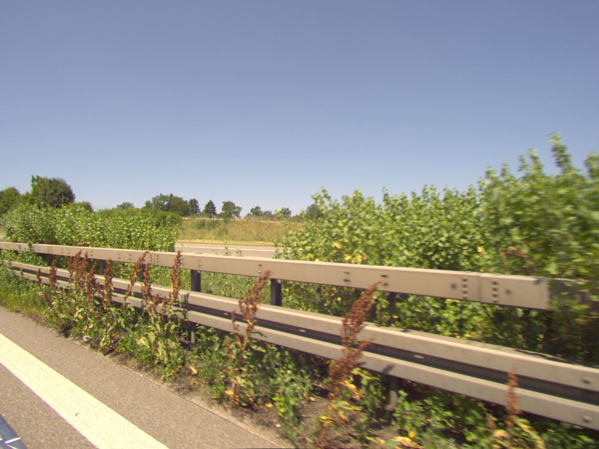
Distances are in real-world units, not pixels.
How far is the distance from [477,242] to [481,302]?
2414 centimetres

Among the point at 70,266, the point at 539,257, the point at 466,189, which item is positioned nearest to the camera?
the point at 539,257

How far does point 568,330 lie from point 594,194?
0.76 meters

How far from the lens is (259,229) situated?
37.3 m

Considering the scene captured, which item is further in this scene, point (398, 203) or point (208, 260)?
point (208, 260)

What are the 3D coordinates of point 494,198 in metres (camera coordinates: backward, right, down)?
(-3.72, 1.88, -0.24)

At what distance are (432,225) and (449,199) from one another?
53 cm

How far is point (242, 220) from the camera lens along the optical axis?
40175 millimetres

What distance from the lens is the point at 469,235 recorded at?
25.2 meters

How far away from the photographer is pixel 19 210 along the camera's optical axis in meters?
8.40

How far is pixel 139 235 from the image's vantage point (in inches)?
327

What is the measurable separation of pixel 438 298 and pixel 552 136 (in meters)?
1.16

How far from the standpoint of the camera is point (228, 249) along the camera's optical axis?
6589 millimetres

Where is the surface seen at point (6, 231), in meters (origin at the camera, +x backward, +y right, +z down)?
(-9.41, -7.71, 0.17)

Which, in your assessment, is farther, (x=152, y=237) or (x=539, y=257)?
(x=152, y=237)

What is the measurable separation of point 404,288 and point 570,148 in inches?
49.1

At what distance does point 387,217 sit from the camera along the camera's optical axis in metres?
4.73

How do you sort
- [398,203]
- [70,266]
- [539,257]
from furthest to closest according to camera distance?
[70,266] → [398,203] → [539,257]

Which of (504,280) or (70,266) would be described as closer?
(504,280)

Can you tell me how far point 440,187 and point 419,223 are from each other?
0.47 metres

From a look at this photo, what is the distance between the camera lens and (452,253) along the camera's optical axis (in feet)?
68.3

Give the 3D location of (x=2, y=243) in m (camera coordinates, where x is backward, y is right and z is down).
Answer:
(-10.57, -8.80, 0.54)

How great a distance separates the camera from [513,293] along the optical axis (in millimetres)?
2360
